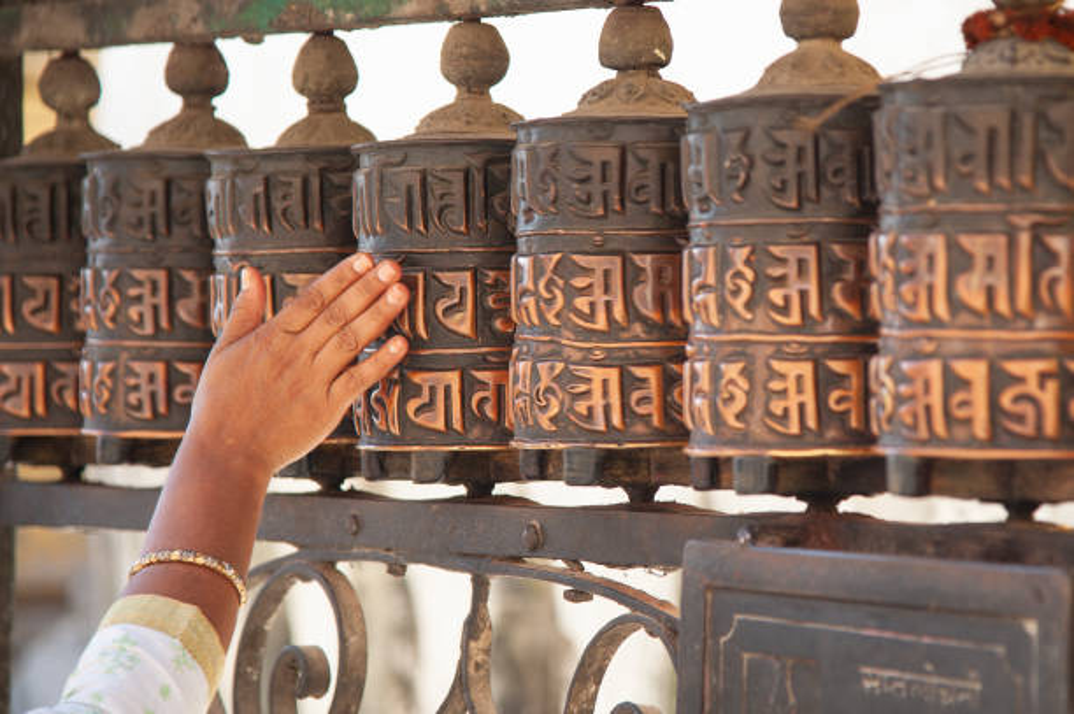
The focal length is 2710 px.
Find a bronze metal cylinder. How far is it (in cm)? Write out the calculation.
Pixel: (778, 276)
Endpoints: (778, 93), (778, 455)
Span in the image = 455 - 93 = 362 px
True span ≈ 22.5 cm
Depth = focal length × true span / span in the image = 2710 × 22.5 / 362 = 168.4 cm
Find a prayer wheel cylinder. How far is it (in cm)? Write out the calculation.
Pixel: (444, 278)
Endpoints: (434, 481), (458, 25)
Span in the image = √((458 - 434)² + (481 - 25)²) = 457 px
True span ≈ 31.2 cm
Depth = focal length × true span / span in the image = 2710 × 31.2 / 457 = 185.0 cm
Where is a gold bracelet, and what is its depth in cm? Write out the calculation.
Pixel: (192, 560)
Endpoints: (139, 558), (244, 583)
Span in the image = √((244 - 139)² + (583 - 558)²) = 108 px
True span ≈ 7.0 cm
Depth = focal length × true span / span in the image = 2710 × 7.0 / 108 = 175.6 cm
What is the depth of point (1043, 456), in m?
1.592
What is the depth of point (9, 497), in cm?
218.3
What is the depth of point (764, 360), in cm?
168.8
